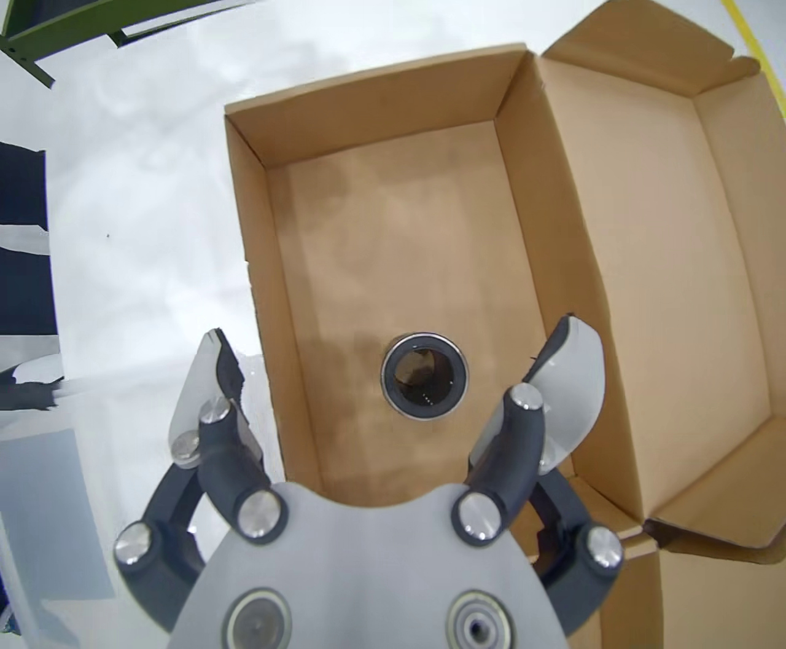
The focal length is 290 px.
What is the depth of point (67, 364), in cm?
25.1
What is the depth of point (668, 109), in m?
0.22
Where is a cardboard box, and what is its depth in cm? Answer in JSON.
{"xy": [479, 196], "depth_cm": 24.1}
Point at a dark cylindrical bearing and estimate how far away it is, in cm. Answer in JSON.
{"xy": [424, 377], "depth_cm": 23.3}
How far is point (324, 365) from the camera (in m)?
0.24
